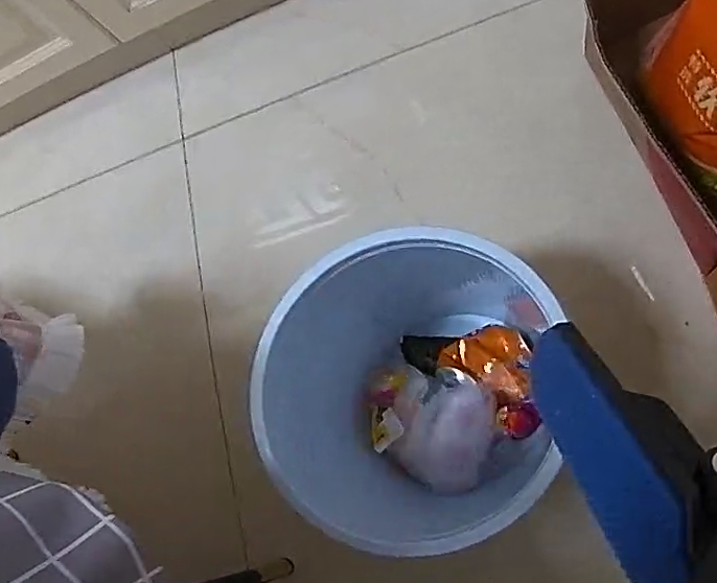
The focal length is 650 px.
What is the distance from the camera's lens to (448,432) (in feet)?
2.176

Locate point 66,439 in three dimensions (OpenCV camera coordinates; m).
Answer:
(-0.411, 0.232, 0.858)

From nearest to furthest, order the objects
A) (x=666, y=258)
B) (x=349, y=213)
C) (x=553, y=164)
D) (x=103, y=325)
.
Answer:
(x=666, y=258), (x=553, y=164), (x=349, y=213), (x=103, y=325)

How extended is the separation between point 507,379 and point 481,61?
410 millimetres

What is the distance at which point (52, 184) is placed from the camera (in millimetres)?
962

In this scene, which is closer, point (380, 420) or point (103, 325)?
point (380, 420)

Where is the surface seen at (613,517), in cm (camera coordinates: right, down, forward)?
(4.0, 3.7, 9.2)

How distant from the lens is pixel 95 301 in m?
0.890

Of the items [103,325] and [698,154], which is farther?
[103,325]

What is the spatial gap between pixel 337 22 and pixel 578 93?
358 millimetres

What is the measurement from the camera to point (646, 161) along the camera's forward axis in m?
0.672

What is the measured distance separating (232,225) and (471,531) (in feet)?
1.808

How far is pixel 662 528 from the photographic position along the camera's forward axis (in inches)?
3.07

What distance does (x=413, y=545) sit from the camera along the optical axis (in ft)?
1.441

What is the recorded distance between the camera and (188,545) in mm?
775

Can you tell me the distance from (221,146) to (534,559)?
679 millimetres

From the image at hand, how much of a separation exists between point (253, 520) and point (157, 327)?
294 mm

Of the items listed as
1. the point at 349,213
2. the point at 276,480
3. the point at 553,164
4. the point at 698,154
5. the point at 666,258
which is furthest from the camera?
the point at 349,213

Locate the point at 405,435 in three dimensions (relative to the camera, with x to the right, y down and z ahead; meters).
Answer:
(0.051, 0.153, 0.674)

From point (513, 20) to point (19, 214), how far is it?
2.748 ft

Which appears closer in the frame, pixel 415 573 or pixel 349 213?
pixel 415 573

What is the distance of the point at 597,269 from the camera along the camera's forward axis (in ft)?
2.308

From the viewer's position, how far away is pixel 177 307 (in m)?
0.850
